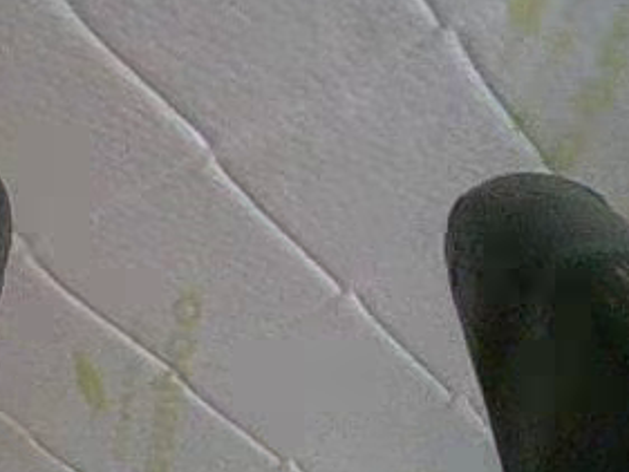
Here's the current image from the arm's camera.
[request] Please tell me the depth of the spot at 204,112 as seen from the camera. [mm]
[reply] 369
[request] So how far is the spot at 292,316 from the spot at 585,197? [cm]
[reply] 36.9
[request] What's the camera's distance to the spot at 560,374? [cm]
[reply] 8.2
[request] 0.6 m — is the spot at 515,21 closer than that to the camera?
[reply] Yes.
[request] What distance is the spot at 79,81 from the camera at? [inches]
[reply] 13.9
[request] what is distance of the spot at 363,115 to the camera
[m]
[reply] 0.377
